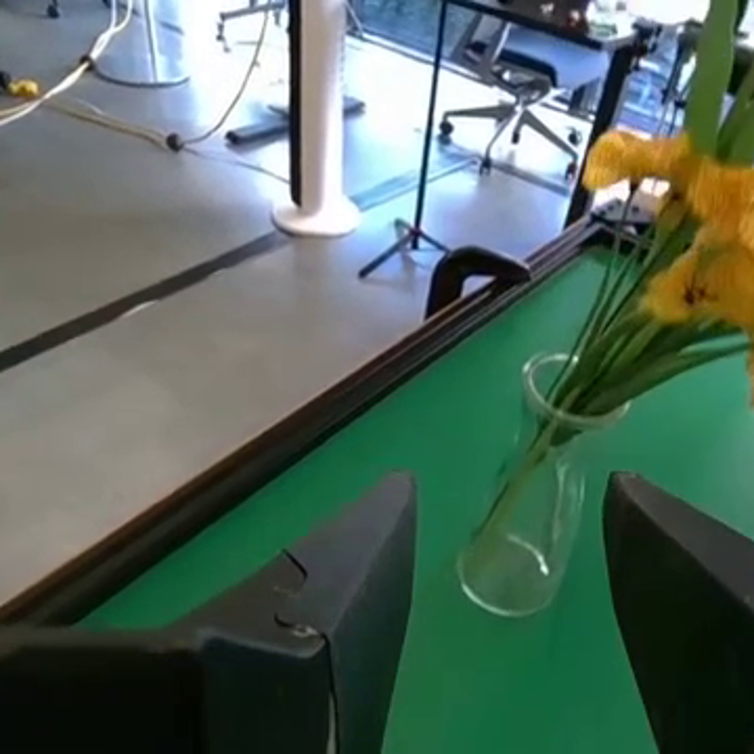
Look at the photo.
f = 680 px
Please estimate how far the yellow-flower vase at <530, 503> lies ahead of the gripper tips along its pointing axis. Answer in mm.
Around 196 millimetres to go.

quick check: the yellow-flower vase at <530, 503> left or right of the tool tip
From what I can see, right.

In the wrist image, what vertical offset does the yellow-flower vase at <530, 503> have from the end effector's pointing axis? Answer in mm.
Around 113 millimetres down, I think.

